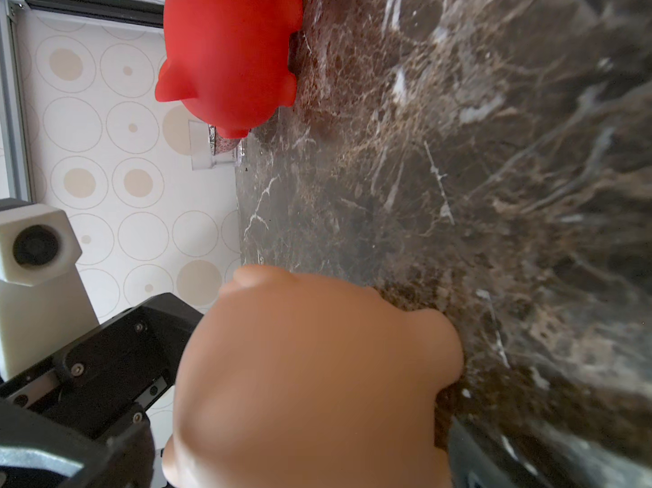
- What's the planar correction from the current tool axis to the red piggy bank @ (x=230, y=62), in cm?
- Shift 5.5 centimetres left and 11.3 centimetres up.
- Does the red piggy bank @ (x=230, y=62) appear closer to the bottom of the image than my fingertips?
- No.
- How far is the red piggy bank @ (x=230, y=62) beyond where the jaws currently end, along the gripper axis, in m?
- I'd say 0.201 metres.
